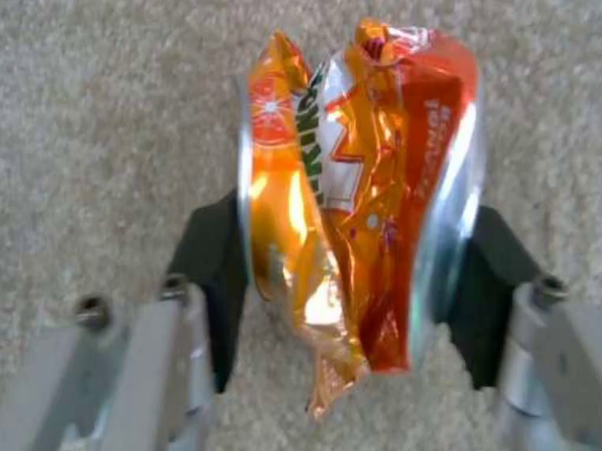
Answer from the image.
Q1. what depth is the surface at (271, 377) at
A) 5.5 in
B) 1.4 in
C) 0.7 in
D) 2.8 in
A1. A

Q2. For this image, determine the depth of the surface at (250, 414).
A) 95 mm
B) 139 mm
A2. B

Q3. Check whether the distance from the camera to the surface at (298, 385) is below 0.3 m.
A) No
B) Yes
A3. B

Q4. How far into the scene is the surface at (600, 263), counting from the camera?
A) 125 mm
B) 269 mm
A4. A

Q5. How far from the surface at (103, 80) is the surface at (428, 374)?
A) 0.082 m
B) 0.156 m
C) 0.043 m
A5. B

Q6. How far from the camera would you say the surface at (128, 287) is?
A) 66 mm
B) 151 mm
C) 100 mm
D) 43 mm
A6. B

